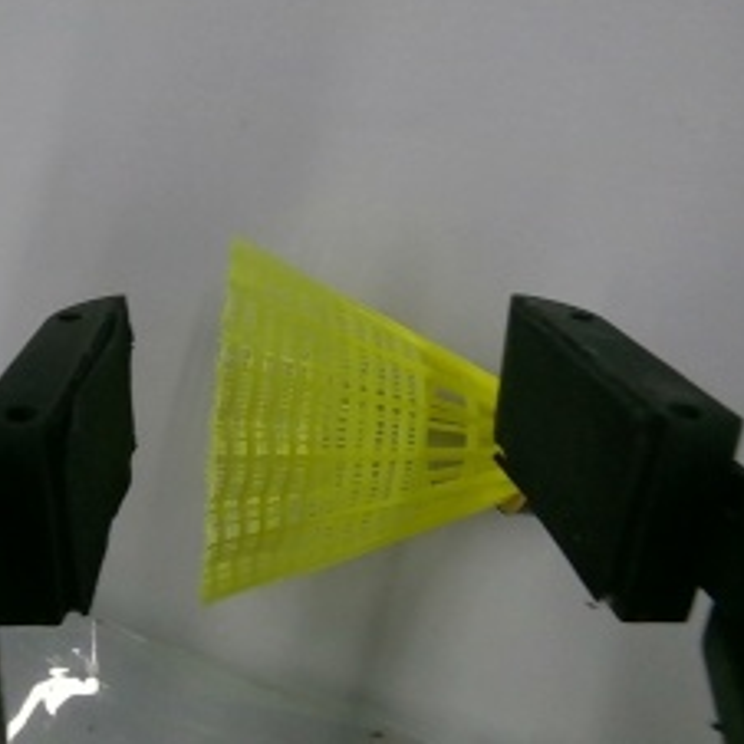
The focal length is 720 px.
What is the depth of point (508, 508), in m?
0.142
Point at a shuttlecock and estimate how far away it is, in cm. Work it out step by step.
Position in the image: (330, 432)
Opposite edges: (211, 420), (493, 438)
Size in the image = sqrt((493 - 211)^2 + (438 - 420)^2) = 283 px
Real size ≈ 4.3 cm
Depth = focal length * real size / size in the image = 720 * 4.3 / 283 = 10.9 cm
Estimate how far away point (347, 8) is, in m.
0.166
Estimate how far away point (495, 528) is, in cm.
14.8
